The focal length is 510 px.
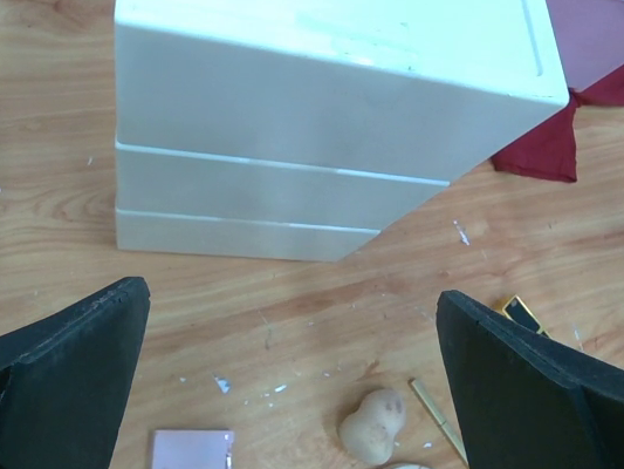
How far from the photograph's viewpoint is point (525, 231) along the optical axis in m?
0.49

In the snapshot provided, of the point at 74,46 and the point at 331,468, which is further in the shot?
the point at 74,46

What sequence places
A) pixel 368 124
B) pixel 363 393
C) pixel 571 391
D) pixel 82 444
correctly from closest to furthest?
pixel 571 391 → pixel 82 444 → pixel 368 124 → pixel 363 393

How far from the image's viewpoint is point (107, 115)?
15.17 inches

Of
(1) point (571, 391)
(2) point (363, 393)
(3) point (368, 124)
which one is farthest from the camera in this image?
(2) point (363, 393)

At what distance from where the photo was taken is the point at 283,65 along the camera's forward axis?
6.70 inches

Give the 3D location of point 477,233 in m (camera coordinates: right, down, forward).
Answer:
(0.152, -0.001, 0.472)

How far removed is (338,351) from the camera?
0.39m

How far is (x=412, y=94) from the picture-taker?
0.19 metres

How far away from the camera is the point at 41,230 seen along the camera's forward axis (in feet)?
1.12

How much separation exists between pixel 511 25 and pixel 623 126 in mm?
484

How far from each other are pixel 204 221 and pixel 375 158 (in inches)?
4.71

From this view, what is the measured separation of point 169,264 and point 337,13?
0.795ft

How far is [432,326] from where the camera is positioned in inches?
16.73

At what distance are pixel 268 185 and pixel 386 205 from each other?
0.239ft

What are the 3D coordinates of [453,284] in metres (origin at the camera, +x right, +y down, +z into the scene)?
(0.123, 0.043, 0.446)

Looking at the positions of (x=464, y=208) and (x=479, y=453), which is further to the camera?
(x=464, y=208)

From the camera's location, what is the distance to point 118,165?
234mm

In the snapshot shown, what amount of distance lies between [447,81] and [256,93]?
6.9 cm

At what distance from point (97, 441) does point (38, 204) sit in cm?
28.4

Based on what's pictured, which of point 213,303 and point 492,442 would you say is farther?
point 213,303

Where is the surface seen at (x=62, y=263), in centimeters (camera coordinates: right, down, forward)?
(-17.2, 2.0, 34.1)

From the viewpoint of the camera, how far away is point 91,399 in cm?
10.9
